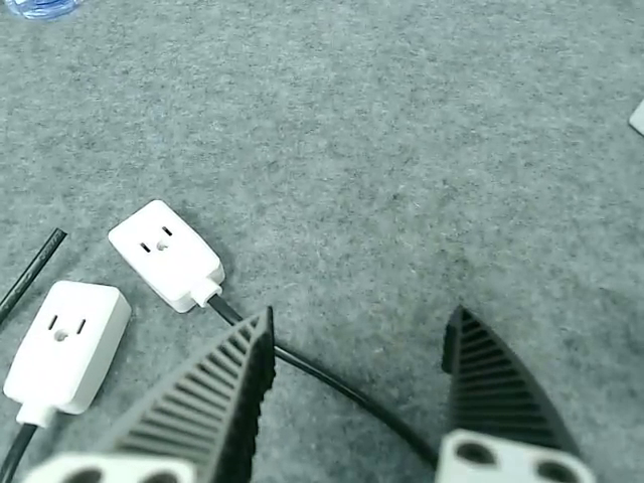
Seen from the camera, the spot at (569, 311) lies at a depth of 20.5 centimetres.
The camera's distance to the spot at (610, 297) comes out to 21.0 centimetres.
Along the camera's viewing axis, the spot at (342, 243) is 22.5 centimetres out.
